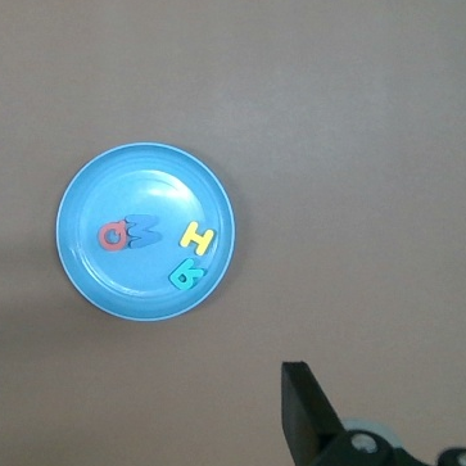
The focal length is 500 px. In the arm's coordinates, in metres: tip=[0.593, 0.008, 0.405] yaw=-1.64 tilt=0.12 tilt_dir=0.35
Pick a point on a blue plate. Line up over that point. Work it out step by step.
Blue plate: at (145, 225)
Going straight down, the gripper lands at: (174, 238)
Offset right in the image ≈ -0.032 m
Offset up in the image ≈ 0.016 m
Image right, in the arm's axes = (cos(yaw), sin(yaw)) = (cos(-1.64), sin(-1.64)) = (-0.069, -0.998)
Image up, in the arm's axes = (-sin(yaw), cos(yaw)) = (0.998, -0.069)
Move = offset right × image right + offset up × image up = -0.032 × (-0.069, -0.998) + 0.016 × (0.998, -0.069) = (0.018, 0.031) m
Goal = tip + move = (0.593, 0.008) + (0.018, 0.031) = (0.611, 0.039) m
Length of the move = √(0.018² + 0.031²) = 0.036 m
Lined up before moving (within 0.02 m)? 0.036 ≥ 0.02, so no
